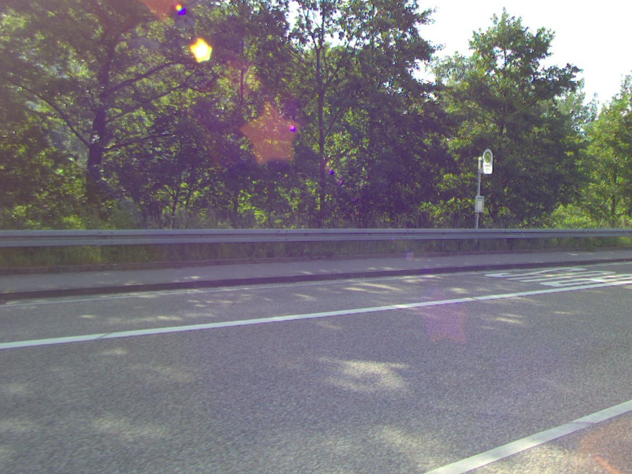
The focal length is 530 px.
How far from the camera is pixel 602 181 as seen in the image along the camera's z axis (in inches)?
1168

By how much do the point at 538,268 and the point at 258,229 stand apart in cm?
761

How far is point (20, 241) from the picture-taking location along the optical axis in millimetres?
10933

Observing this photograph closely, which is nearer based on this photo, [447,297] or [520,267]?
[447,297]

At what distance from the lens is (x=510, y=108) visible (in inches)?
779

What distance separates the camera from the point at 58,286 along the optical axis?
32.0 feet

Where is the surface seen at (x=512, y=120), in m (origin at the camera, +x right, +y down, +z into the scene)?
(7.20, -4.09, 18.59)

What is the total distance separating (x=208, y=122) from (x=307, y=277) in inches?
260

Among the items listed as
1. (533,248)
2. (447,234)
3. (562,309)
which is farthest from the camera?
(533,248)

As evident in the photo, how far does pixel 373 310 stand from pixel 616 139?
22.6m

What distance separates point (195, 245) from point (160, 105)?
8.81m

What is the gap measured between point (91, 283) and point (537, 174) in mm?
15686

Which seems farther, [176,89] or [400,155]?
[176,89]

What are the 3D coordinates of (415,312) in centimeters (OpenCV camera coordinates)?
(154, 111, 806)

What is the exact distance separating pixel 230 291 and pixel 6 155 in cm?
814

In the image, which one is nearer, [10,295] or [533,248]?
[10,295]

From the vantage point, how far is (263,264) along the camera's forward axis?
1259 centimetres

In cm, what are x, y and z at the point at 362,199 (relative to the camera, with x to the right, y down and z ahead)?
(165, -128, 1843)

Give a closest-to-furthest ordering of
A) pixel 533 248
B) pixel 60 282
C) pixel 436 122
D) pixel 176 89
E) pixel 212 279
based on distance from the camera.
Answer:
pixel 60 282 → pixel 212 279 → pixel 533 248 → pixel 436 122 → pixel 176 89

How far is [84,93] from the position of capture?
16050 mm

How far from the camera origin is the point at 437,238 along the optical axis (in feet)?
52.3

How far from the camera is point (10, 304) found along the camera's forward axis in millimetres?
8647

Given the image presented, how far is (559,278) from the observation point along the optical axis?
12.0 metres
